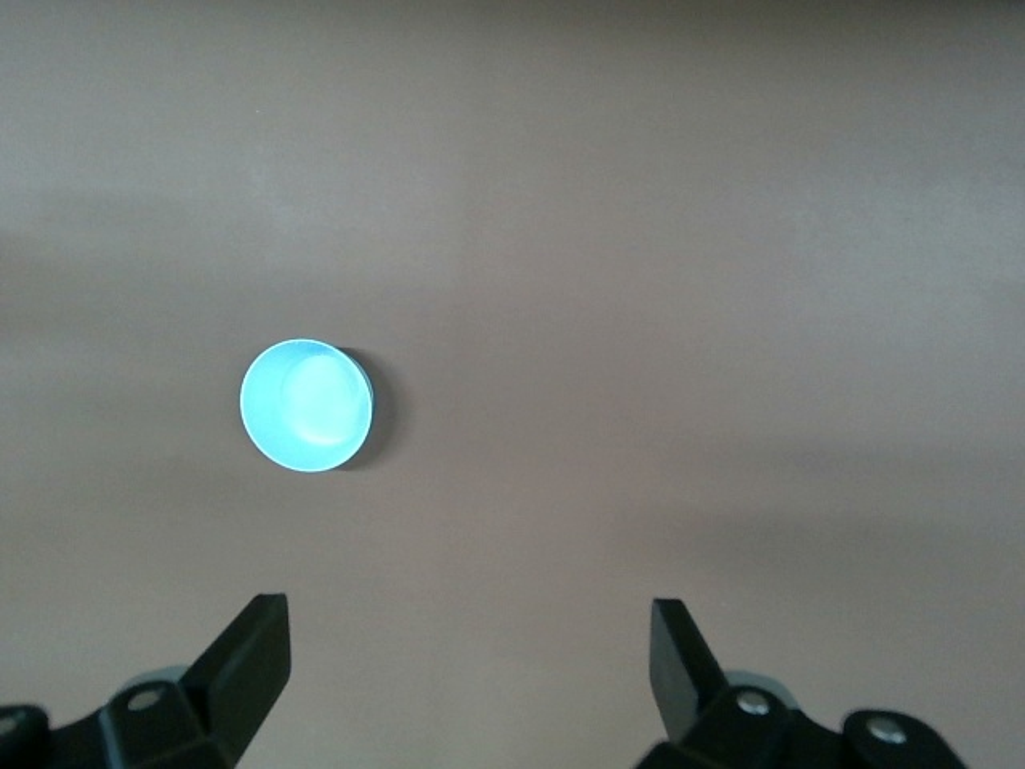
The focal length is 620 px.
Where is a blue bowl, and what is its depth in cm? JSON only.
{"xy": [306, 404], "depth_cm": 58.1}
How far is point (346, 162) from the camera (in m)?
0.554
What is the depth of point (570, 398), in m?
0.569
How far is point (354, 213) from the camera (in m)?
0.560
